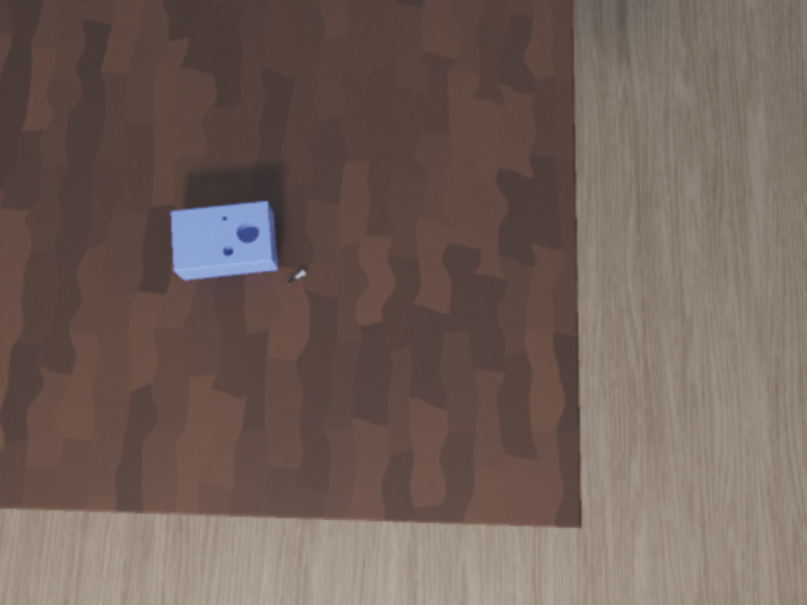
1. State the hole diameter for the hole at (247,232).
About 2 centimetres.
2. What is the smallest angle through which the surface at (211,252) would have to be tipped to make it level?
About 0 degrees.
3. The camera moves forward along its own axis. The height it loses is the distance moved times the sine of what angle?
About 78 degrees.
